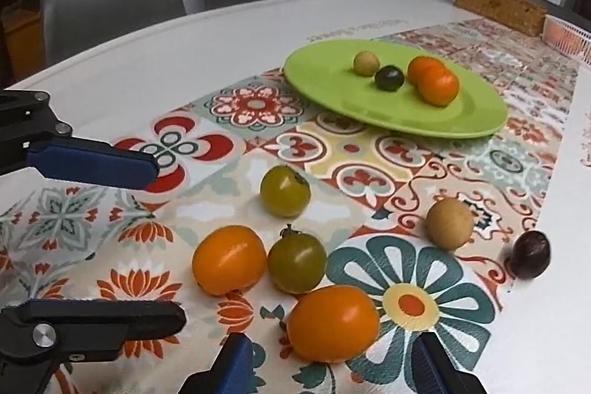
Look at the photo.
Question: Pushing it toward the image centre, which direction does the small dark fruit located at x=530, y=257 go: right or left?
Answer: Left.

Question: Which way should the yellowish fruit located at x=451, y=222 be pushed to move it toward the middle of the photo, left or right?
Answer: Left.

